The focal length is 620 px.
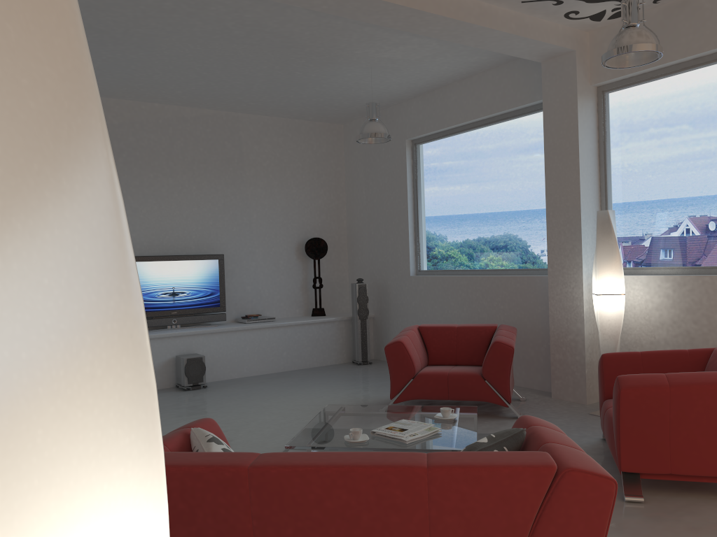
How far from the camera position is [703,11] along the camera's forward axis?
16.4 feet

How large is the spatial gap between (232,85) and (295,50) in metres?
1.39

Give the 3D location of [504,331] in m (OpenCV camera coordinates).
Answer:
(1.37, 0.60, 5.83)

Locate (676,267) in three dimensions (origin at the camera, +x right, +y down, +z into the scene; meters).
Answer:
(2.74, -0.01, 5.36)

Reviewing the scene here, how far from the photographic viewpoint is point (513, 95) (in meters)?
6.65

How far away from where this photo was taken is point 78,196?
1.62 feet

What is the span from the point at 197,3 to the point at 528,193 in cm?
380

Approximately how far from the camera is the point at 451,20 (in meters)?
4.94

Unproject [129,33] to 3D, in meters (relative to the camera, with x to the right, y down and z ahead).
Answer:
(-2.02, -2.08, 5.49)

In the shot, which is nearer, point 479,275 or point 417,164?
point 479,275

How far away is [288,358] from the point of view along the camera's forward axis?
8191mm

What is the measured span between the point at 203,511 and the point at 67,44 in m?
1.92

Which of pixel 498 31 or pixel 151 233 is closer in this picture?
pixel 498 31

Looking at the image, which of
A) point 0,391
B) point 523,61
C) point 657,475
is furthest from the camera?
point 523,61

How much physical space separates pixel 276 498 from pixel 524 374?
16.5ft

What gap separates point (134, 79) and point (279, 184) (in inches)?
101

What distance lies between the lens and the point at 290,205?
29.2ft

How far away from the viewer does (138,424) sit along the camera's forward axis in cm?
54

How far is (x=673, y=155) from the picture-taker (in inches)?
211

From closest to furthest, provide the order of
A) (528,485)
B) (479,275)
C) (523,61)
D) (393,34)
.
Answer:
1. (528,485)
2. (393,34)
3. (523,61)
4. (479,275)

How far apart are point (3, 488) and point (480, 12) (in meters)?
5.32

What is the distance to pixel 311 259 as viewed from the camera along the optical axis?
9098 millimetres

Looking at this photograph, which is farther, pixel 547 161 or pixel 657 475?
pixel 547 161
